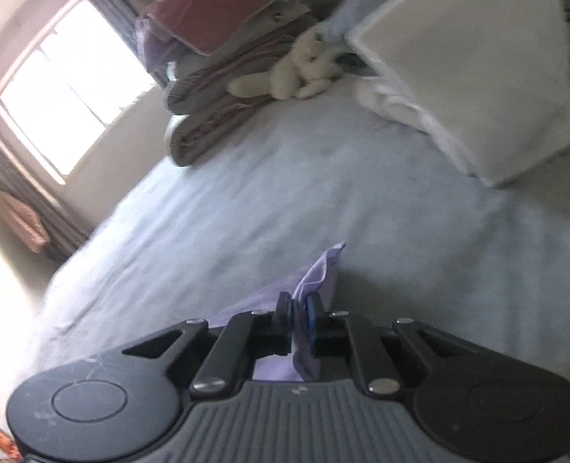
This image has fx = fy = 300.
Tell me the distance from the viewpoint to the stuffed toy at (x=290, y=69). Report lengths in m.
About 0.538 meters.
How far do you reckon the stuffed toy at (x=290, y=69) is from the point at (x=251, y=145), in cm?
About 18.6 centimeters.
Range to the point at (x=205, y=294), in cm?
About 27.3 centimeters.
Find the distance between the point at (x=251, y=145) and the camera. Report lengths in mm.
About 520 millimeters.
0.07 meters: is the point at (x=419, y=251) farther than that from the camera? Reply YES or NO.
YES.
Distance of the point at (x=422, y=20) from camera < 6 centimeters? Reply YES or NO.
NO.
